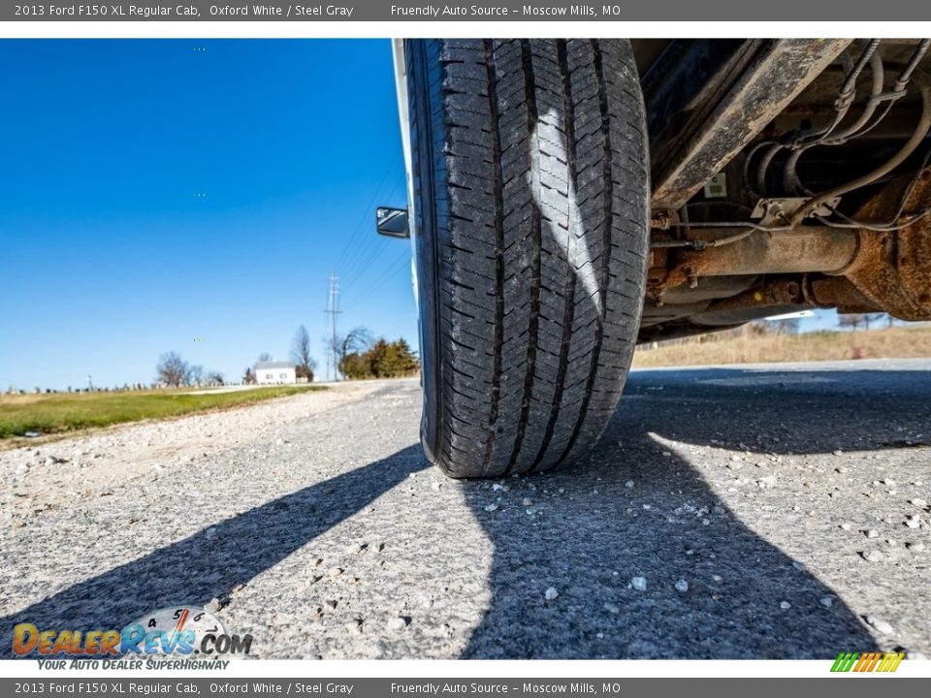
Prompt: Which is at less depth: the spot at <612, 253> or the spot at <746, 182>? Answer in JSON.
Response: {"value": "spot at <612, 253>"}

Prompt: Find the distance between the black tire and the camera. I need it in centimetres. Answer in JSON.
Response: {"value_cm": 59.8}

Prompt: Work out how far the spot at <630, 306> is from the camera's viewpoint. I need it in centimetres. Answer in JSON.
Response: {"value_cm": 65.5}

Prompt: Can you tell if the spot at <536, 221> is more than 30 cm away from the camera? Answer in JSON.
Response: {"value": true}

